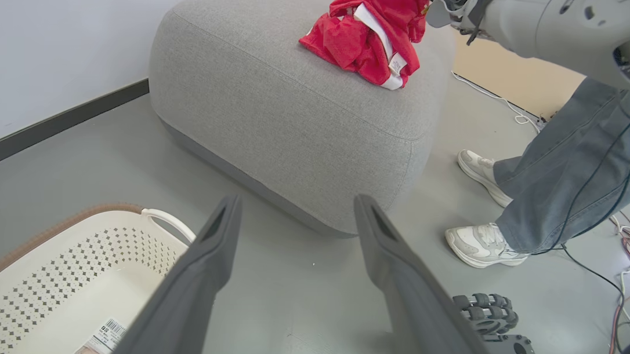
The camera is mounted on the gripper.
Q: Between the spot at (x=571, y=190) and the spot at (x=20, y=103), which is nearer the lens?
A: the spot at (x=20, y=103)
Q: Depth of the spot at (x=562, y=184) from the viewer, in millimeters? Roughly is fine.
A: around 659 millimeters
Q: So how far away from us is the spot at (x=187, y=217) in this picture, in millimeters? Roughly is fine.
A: around 588 millimeters
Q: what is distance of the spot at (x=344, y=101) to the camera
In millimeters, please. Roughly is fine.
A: around 435 millimeters
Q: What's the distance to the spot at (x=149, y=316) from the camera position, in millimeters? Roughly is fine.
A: around 60 millimeters
